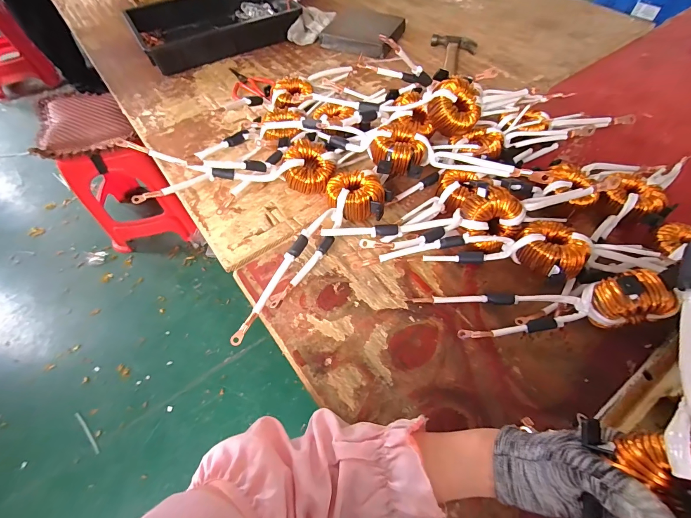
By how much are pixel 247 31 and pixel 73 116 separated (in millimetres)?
687

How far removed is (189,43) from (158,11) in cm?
21.9

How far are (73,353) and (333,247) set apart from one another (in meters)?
1.072

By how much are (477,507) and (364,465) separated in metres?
0.128

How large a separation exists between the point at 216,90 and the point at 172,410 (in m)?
0.881

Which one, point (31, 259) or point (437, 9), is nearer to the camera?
point (437, 9)

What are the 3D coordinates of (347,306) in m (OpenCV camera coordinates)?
(0.002, 0.060, 0.405)

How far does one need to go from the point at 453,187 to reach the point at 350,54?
0.480m

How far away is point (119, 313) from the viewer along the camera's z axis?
3.630ft

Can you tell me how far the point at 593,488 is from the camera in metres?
0.190

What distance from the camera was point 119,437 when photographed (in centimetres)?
91.6

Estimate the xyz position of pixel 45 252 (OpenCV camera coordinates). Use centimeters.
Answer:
(-114.1, -2.4, 122.8)

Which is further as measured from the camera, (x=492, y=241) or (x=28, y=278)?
(x=28, y=278)

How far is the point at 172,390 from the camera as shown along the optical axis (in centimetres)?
97.5

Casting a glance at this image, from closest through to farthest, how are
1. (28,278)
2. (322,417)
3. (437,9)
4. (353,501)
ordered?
(353,501), (322,417), (437,9), (28,278)

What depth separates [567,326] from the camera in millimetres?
385

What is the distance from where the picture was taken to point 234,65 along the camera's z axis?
2.303 ft

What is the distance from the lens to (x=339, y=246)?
1.486 feet

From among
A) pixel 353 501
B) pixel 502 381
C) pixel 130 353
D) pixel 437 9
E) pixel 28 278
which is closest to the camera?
pixel 353 501

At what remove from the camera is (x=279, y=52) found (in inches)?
28.72

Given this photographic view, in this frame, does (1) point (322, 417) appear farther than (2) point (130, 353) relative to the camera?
No

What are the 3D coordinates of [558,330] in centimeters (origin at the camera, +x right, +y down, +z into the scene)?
(25.5, 8.6, 38.6)

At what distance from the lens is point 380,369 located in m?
0.362
